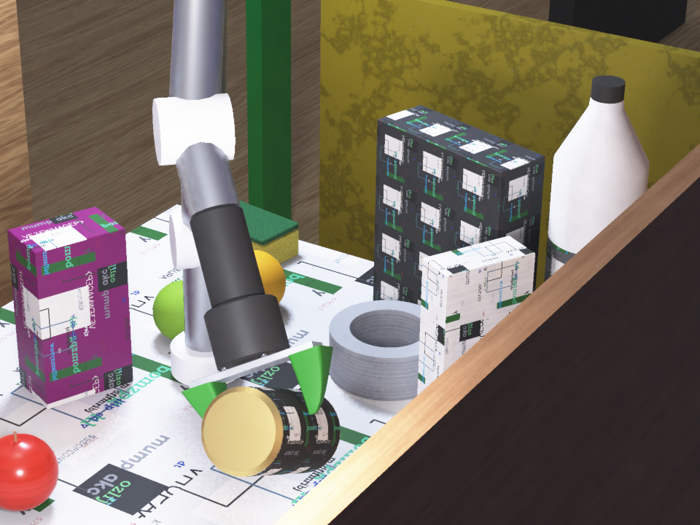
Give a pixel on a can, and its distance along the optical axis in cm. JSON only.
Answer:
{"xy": [267, 432], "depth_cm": 120.9}

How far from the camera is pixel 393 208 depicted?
169.3 cm

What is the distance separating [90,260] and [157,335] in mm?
188

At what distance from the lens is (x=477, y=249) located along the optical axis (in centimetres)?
148.7

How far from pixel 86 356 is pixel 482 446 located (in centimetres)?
78.8

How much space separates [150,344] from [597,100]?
1.702ft

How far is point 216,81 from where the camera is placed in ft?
4.338

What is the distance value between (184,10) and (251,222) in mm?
549

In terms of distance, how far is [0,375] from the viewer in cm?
163.6

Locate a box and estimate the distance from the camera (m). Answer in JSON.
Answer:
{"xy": [71, 305], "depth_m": 1.550}

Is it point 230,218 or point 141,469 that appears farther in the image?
point 141,469

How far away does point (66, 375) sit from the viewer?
157.8cm

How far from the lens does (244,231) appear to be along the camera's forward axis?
1294 mm

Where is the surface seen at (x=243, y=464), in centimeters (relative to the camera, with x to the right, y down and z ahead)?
(-7.7, 14.7, 121.3)

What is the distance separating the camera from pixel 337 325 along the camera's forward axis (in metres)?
1.636

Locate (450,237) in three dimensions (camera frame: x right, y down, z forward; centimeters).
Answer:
(9.9, -2.5, 164.0)

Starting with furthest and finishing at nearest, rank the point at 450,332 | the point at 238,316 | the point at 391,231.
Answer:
the point at 391,231
the point at 450,332
the point at 238,316

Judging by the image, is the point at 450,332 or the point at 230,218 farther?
the point at 450,332

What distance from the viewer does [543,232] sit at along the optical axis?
2134 millimetres
